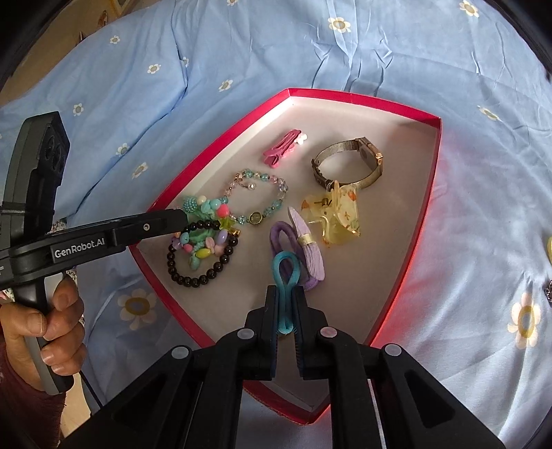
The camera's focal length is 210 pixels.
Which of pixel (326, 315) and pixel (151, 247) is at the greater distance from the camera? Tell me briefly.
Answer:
Pixel (151, 247) is deeper.
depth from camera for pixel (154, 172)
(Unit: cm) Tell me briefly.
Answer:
About 31.8 centimeters.
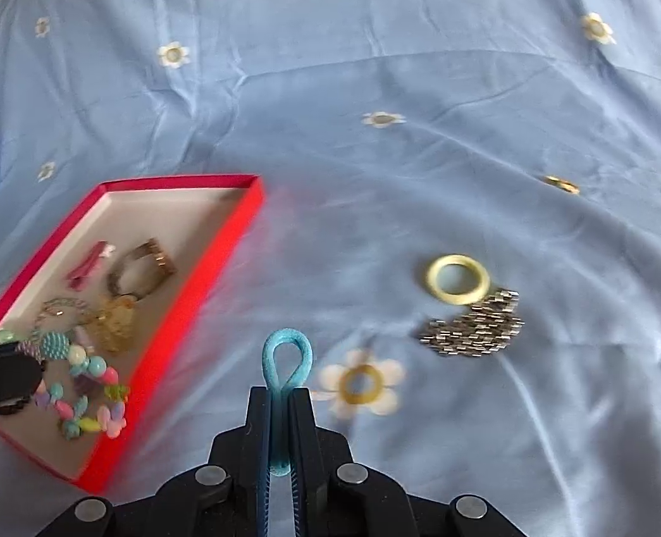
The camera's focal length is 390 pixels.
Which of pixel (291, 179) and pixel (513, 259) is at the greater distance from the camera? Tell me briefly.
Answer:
Pixel (291, 179) is deeper.
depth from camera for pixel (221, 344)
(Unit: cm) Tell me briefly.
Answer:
About 23.8 centimeters.
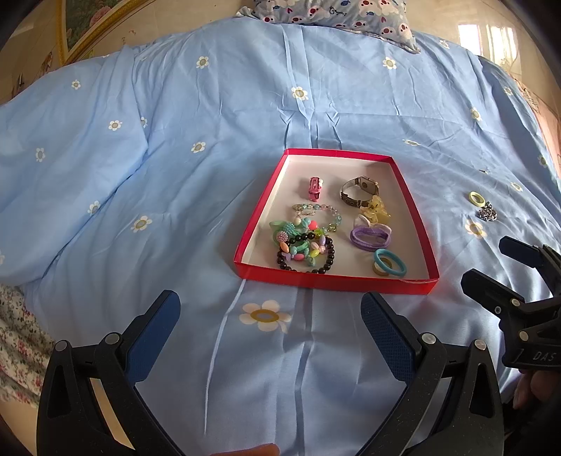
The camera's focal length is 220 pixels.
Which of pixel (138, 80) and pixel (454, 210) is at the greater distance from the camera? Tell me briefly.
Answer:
Pixel (138, 80) is deeper.
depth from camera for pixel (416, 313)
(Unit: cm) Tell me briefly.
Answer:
About 16.0 centimeters.
